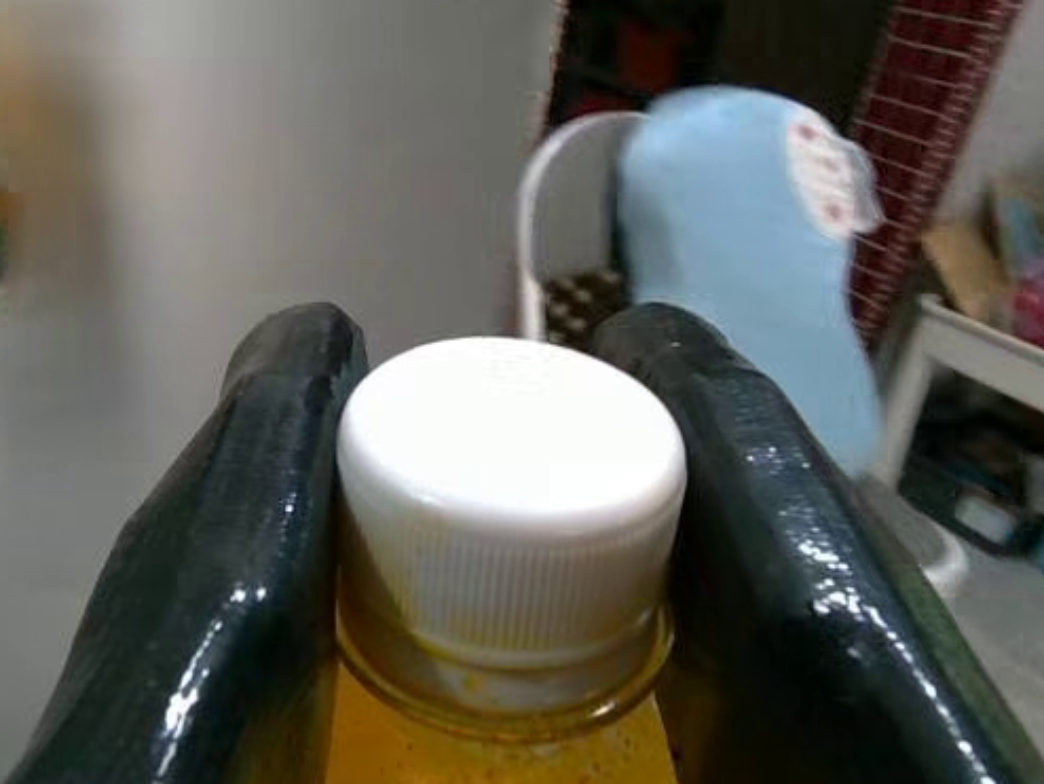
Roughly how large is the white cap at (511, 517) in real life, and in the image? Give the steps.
True size ≈ 3.1 cm
Edge pixels: (511, 341), (511, 715)
Size in the image = 715 − 341 = 374 px
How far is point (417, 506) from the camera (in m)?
0.061
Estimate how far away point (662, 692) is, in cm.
6.9
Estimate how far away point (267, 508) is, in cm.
6.1
